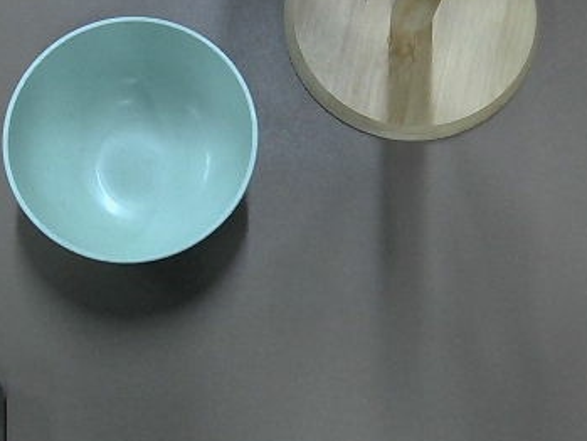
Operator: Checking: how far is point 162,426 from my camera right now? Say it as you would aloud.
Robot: forty-two centimetres
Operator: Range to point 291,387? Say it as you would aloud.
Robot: forty-three centimetres
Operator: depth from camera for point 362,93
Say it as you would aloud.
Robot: forty-six centimetres
